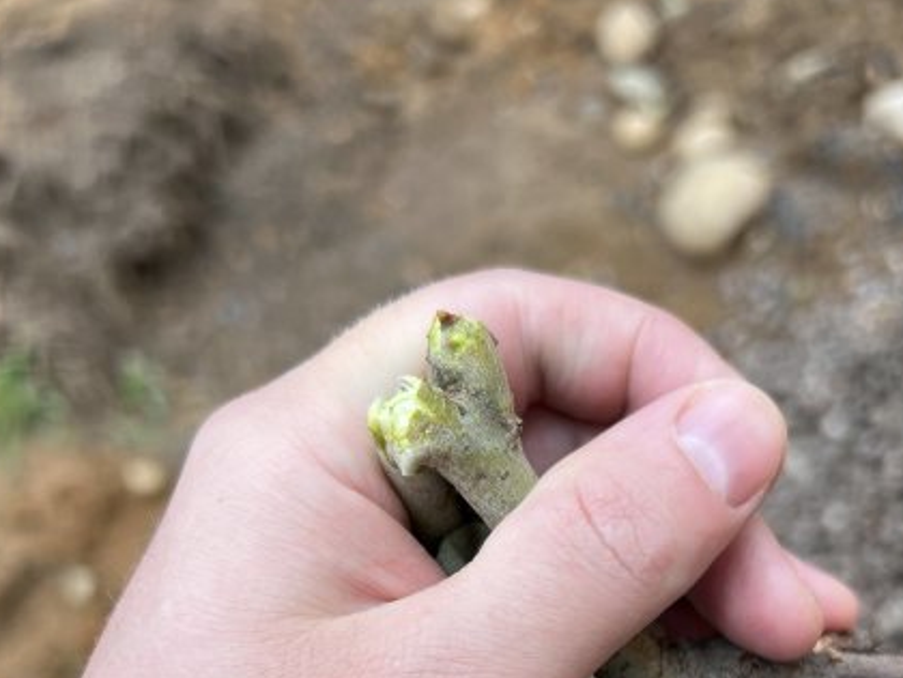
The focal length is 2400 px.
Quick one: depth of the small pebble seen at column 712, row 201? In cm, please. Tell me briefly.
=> Looks like 106.5 cm.
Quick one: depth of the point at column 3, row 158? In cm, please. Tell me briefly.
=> Looks like 106.2 cm.
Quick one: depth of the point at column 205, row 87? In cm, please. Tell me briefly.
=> Looks like 111.7 cm.
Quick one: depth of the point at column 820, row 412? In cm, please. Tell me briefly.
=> Looks like 93.5 cm.
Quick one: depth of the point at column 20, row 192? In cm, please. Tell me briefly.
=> Looks like 106.0 cm.
